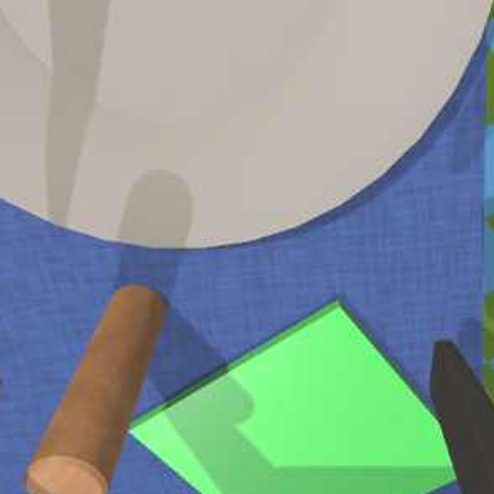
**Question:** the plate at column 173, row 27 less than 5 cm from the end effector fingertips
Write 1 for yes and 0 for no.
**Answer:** 0

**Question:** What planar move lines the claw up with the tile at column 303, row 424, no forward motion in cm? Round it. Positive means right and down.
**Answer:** [+2, +7]

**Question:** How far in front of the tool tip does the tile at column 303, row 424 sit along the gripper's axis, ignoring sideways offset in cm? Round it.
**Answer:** 4

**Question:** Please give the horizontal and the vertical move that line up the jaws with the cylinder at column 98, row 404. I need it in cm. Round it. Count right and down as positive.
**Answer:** [-3, +1]

